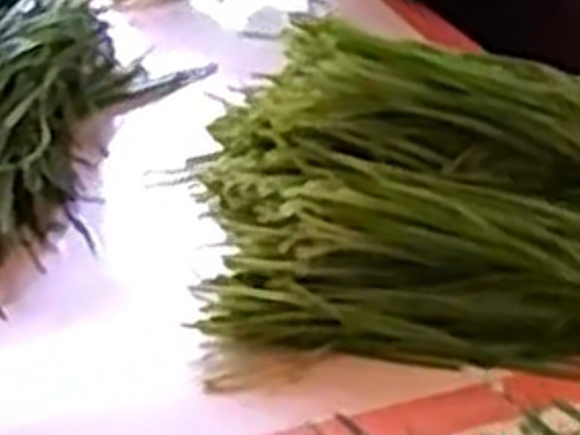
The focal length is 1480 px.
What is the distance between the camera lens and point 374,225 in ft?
2.551

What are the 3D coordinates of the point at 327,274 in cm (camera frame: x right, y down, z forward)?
(2.0, 3.0, 77.2)

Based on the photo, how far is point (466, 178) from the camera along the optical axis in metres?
0.810

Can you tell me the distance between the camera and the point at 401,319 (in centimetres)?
76.0

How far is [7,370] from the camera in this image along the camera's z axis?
756mm

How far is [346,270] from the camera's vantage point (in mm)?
773

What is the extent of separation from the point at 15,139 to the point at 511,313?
1.025 ft

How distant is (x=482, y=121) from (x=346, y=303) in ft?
0.440

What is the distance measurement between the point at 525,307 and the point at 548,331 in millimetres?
17

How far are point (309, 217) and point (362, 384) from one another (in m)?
0.098

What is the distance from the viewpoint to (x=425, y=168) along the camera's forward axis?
808 millimetres

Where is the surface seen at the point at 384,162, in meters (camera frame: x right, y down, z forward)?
(0.052, -0.030, 0.805)

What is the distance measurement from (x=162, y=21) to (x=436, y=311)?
1.639ft

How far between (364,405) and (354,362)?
2.8cm

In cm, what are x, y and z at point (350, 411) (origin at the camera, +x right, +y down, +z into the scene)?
(3.0, 9.5, 72.5)

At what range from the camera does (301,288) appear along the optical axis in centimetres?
76.9

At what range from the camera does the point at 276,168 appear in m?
0.836

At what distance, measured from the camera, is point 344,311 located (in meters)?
0.763
